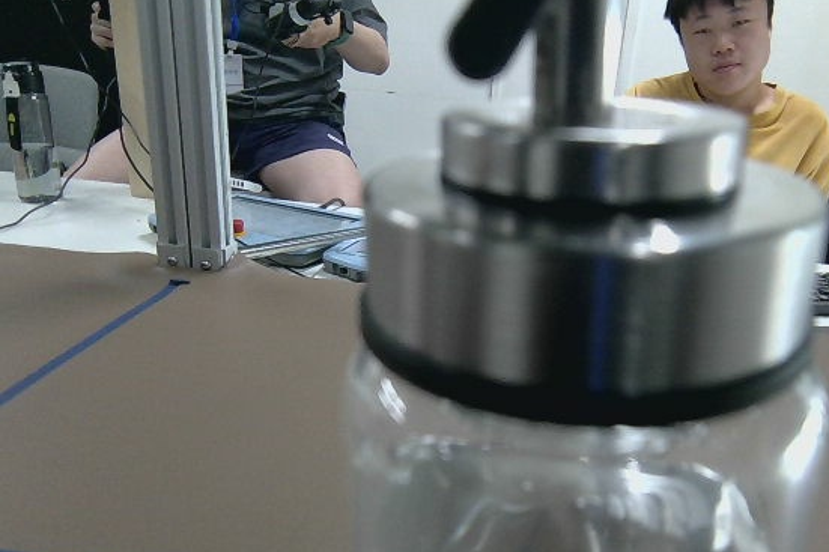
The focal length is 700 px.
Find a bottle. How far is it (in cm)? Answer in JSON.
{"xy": [24, 95], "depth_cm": 113.9}
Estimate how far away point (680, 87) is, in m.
1.305
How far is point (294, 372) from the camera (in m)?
0.494
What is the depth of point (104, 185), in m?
1.374
